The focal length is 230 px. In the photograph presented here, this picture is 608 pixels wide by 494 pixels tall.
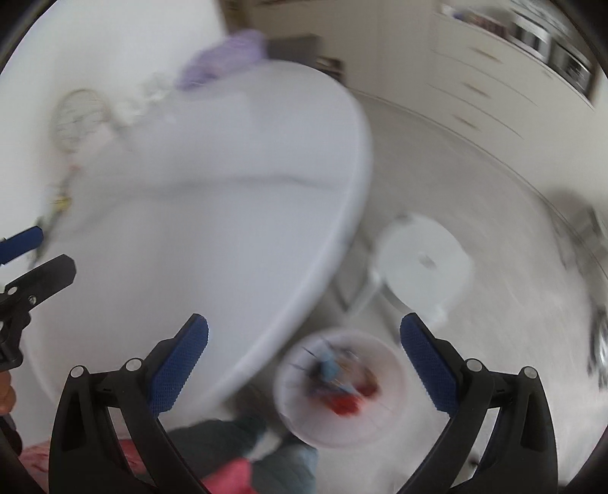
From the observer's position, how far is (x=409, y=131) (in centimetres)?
146.9

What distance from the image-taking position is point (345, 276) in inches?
41.30

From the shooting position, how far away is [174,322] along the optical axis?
25.5 centimetres

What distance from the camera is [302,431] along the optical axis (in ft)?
1.220

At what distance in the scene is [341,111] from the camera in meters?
0.406

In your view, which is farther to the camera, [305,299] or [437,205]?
[437,205]

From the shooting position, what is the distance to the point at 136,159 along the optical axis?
462 mm

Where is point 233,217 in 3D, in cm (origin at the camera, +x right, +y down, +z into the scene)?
(-9.6, -4.6, 31.4)

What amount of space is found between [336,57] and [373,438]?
2488 mm

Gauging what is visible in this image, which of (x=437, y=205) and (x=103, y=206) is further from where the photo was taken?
(x=437, y=205)

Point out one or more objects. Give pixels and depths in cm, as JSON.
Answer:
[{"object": "white stool", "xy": [422, 262], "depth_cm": 57.9}, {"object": "white trash bin", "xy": [338, 384], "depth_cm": 54.3}]

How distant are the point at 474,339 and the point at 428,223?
66.1cm

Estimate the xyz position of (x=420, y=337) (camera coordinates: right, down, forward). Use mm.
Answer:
(57, 42, 97)

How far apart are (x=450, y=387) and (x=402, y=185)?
1361 mm

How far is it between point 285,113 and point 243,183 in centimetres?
20.9

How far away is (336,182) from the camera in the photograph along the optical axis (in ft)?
1.044

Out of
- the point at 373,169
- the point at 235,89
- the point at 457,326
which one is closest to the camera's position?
the point at 235,89

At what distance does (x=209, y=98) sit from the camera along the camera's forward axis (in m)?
0.550
